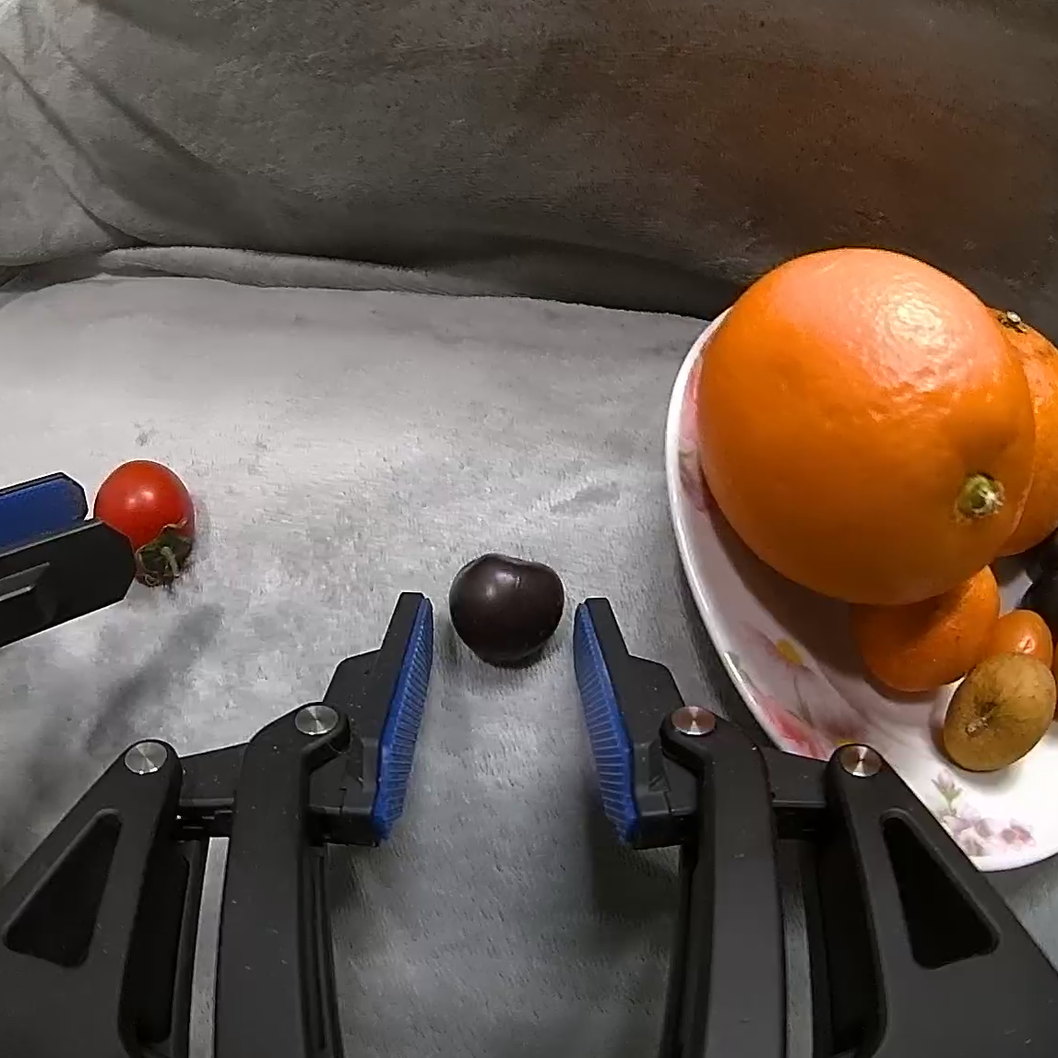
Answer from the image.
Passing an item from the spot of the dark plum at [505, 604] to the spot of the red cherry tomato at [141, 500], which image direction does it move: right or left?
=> left
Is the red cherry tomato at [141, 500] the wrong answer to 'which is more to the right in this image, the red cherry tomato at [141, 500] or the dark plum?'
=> yes
